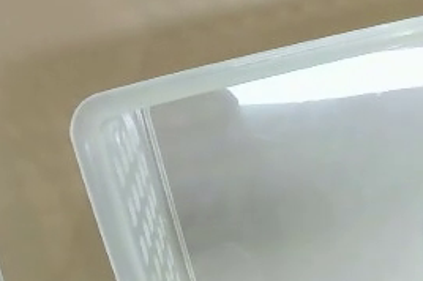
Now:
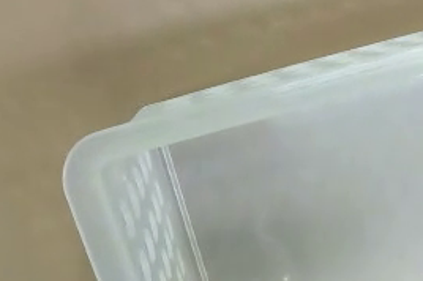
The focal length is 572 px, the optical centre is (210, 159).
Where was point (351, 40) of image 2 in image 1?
[314, 37]
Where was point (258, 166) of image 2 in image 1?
[231, 145]
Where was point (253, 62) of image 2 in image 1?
[229, 55]
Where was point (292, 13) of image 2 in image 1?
[264, 13]
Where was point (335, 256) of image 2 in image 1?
[300, 228]
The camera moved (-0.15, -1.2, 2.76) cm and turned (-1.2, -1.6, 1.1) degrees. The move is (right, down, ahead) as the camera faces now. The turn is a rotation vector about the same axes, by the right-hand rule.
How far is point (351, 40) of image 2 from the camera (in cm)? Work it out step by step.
In image 1: (314, 37)
Lens distortion: too large to triangulate
Depth ~ 17.7 cm
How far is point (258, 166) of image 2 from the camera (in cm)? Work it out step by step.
In image 1: (231, 145)
Lens distortion: small
With the camera's turn undone = (231, 145) rotated by (1.2, 1.6, -1.1) degrees = (247, 132)
Parallax in y = 132 - 166 = -34 px
Pixels from centre = 132 - 159 = -27 px
Depth = (focal length * move down - pixels from centre * move ahead) / parallax = (572 * (-1.2) - (-27) * 2.76) / (-34) = (-686.4 - (-74.52)) / (-34) = -611.88 / (-34) = 18.0 cm
